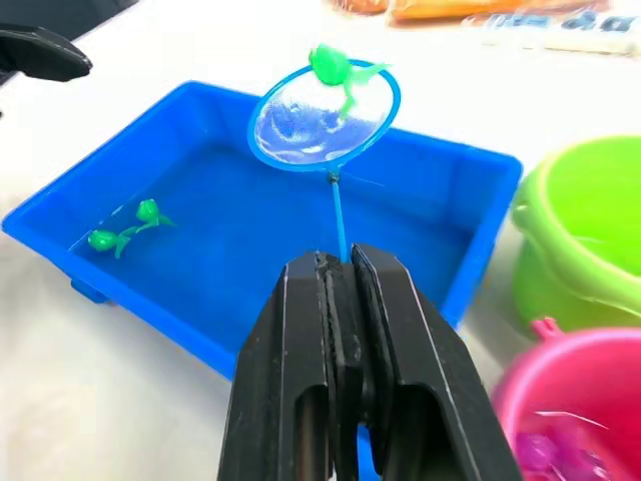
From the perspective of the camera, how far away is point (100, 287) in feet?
0.767

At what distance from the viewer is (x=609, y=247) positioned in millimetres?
239

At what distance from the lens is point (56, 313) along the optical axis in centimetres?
30.8

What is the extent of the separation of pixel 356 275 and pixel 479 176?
0.195m

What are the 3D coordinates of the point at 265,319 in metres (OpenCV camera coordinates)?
(-0.009, 0.014, 0.067)

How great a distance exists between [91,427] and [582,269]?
0.296 meters

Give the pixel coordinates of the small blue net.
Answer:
[323, 112]

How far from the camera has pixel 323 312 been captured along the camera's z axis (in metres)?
0.064

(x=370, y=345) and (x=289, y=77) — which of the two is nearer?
(x=370, y=345)

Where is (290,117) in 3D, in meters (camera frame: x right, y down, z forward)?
(-0.015, -0.060, 0.198)

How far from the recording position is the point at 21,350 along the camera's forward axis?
11.57 inches

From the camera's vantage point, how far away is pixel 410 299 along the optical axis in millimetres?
67

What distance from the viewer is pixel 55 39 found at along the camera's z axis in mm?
240

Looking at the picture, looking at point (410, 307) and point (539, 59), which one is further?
point (539, 59)

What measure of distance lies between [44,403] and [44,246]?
10.9cm

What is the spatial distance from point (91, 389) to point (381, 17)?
0.572 meters

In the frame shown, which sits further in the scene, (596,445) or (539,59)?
(539,59)

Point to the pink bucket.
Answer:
(566, 411)

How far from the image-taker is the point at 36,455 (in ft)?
0.810
